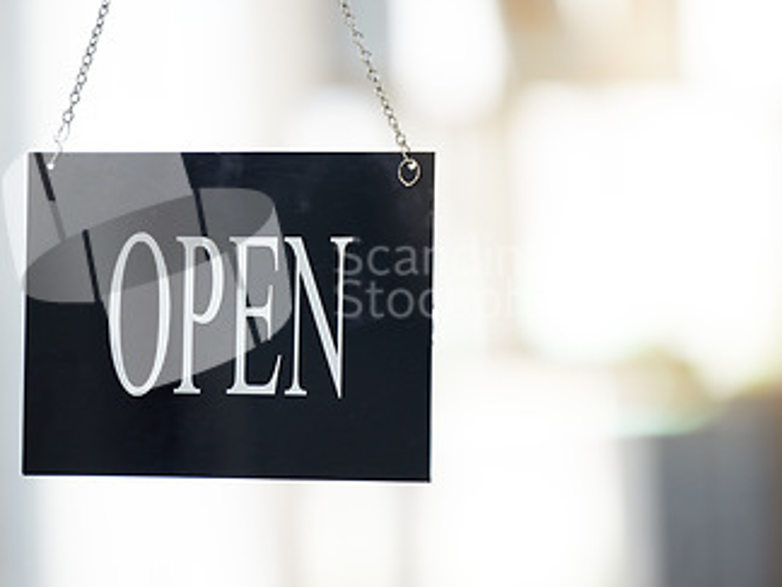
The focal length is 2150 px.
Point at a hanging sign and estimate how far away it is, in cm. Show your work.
Position in the image: (230, 317)
Edge pixels: (27, 307), (428, 322)
Apparent size = √((428 − 27)² + (322 − 307)²) = 401 px
Real size ≈ 24.5 cm
Distance = focal length × real size ÷ apparent size = 2150 × 24.5 ÷ 401 = 131.4 cm
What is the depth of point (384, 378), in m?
1.313
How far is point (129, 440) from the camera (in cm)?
131.9
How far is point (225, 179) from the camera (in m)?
1.315
